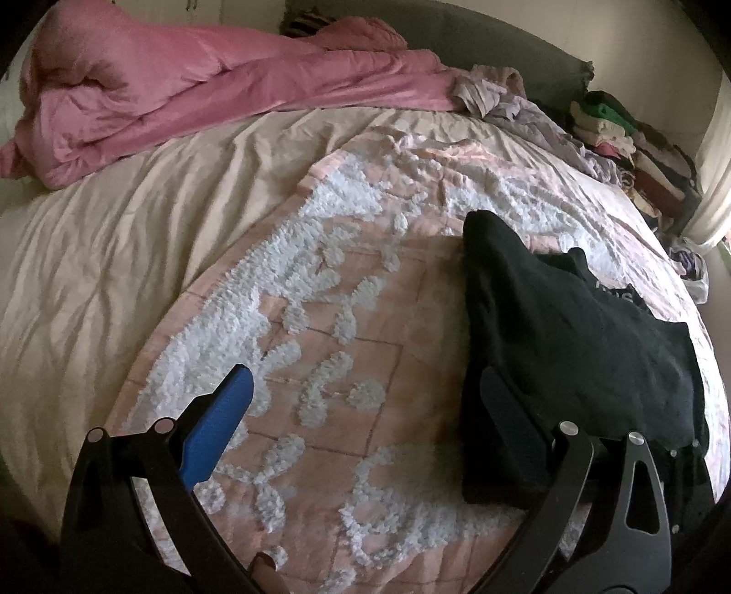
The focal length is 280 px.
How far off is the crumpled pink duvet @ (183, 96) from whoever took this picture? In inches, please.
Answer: 14.5 in
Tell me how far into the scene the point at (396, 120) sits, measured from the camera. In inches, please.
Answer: 20.3 in
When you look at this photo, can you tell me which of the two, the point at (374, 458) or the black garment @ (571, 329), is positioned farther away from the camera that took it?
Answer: the black garment @ (571, 329)
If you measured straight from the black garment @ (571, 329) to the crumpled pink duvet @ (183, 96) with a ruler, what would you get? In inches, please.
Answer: 27.2 in
